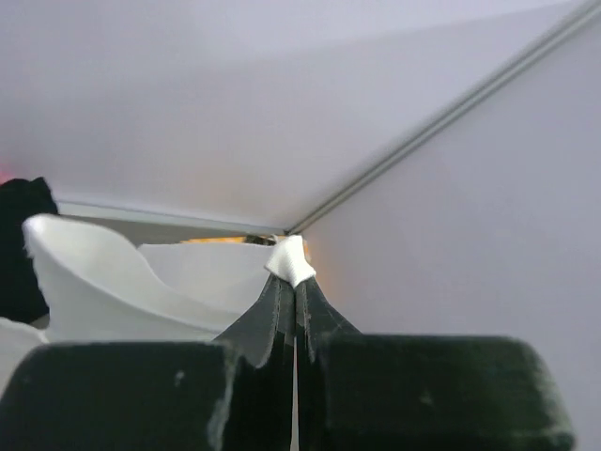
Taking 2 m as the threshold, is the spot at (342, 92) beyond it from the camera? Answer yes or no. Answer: no
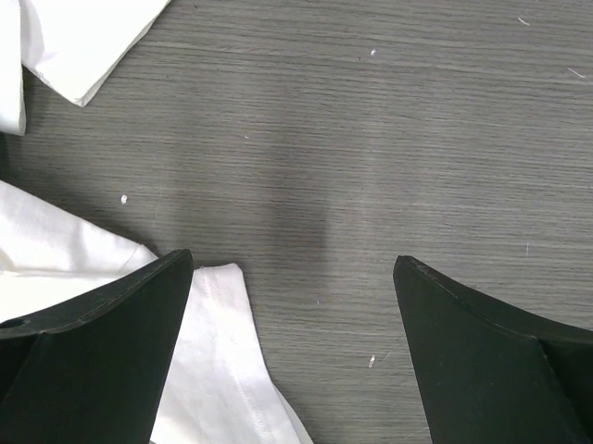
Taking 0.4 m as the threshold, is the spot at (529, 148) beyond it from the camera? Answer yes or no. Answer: no
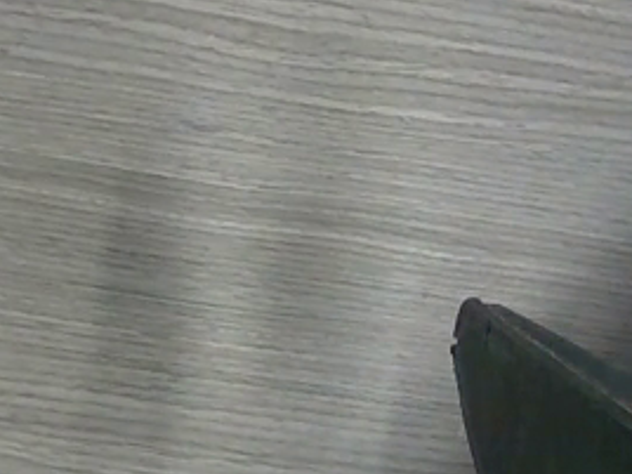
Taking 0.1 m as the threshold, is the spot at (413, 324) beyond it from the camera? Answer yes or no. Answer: yes
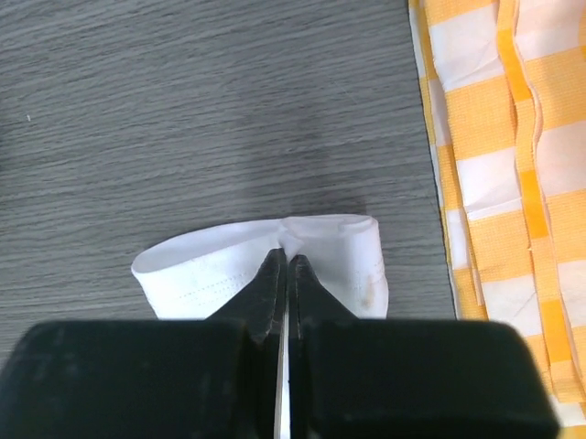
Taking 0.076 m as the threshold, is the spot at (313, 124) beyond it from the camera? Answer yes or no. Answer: yes
